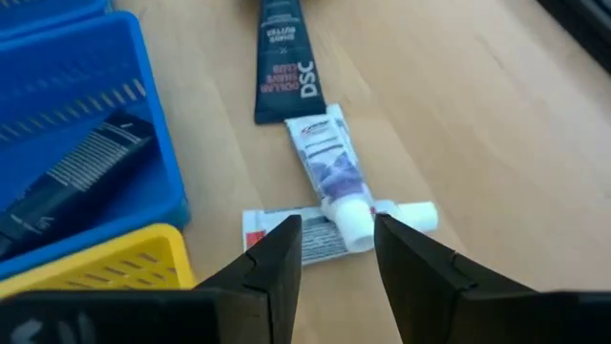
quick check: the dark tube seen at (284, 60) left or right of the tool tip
left

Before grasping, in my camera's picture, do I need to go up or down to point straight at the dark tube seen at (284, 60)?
up

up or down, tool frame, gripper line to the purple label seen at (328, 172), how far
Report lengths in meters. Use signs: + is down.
-0.003

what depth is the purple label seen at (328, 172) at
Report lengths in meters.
0.152

